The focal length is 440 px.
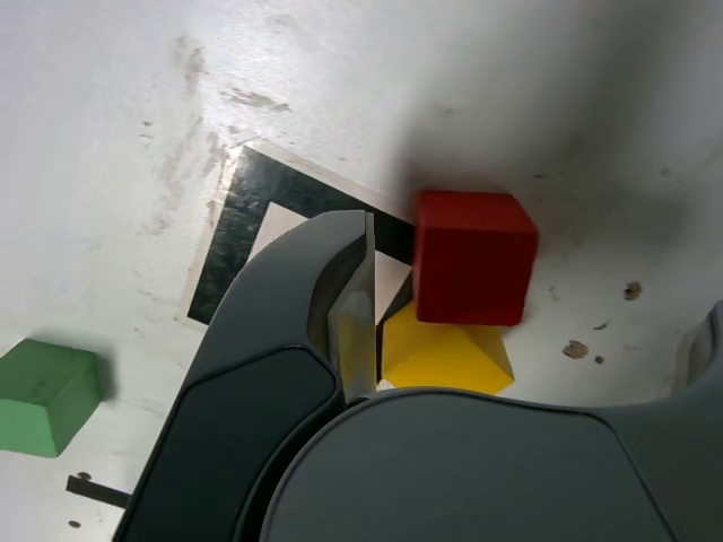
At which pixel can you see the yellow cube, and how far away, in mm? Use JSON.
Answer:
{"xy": [447, 355], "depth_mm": 188}

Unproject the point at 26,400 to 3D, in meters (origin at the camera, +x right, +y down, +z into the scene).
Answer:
(-0.162, 0.063, 0.214)

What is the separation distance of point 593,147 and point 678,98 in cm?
3.3

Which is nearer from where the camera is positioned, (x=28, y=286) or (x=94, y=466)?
(x=28, y=286)

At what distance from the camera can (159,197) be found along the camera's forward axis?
199 millimetres

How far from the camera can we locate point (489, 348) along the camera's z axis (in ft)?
0.637

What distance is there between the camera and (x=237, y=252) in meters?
0.211

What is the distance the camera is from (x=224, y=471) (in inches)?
2.37

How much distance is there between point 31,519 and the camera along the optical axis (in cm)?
33.1

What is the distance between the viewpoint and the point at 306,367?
0.073m

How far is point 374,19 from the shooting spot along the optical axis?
0.160 meters

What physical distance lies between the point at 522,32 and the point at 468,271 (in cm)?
8.9

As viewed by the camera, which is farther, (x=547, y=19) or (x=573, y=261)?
(x=573, y=261)

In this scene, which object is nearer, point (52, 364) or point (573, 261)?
point (573, 261)

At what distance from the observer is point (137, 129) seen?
0.608 feet

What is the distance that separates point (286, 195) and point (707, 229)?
0.184 metres

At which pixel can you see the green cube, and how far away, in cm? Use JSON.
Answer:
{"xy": [46, 395], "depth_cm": 21.8}

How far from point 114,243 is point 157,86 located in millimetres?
80

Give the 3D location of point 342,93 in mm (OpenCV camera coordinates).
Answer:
(-6, -70, 173)
